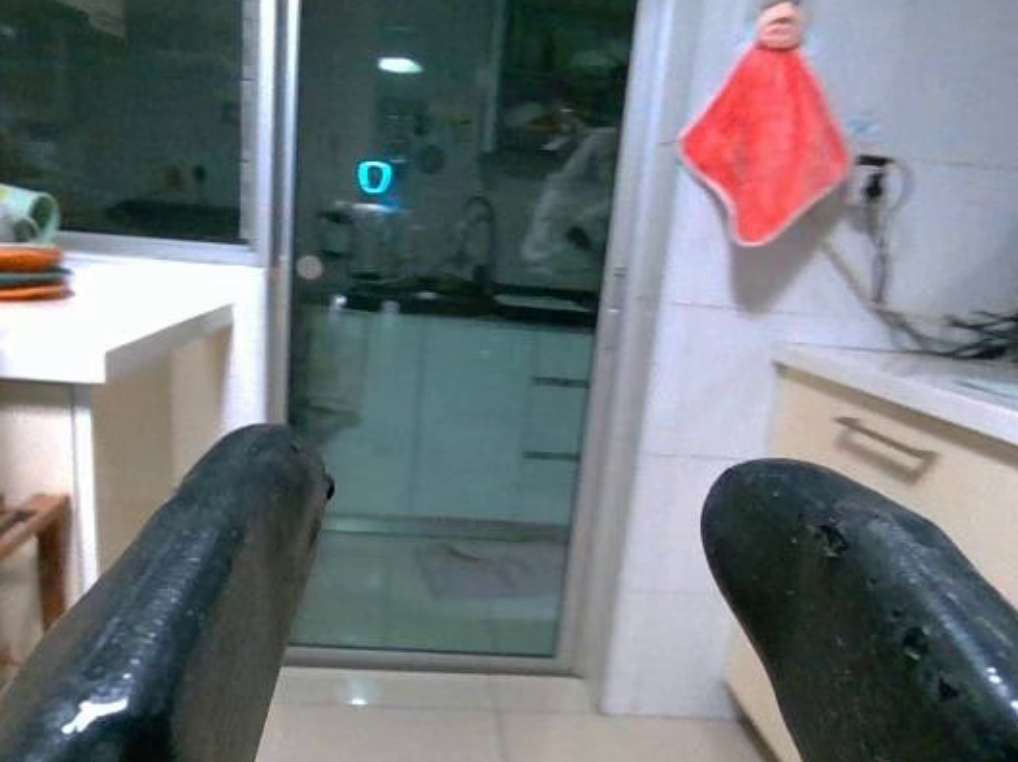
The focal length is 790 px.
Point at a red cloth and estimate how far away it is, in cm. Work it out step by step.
Location: (764, 145)
Edge pixels: (725, 81), (807, 209)
Size in pixels = √((807 − 725)² + (209 − 81)²) = 152 px
Real size ≈ 22.4 cm
Depth = focal length × real size ÷ size in pixels = 790 × 22.4 ÷ 152 = 116.4 cm
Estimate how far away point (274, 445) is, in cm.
8.5
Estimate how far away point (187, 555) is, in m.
0.067
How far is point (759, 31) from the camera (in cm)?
113.8
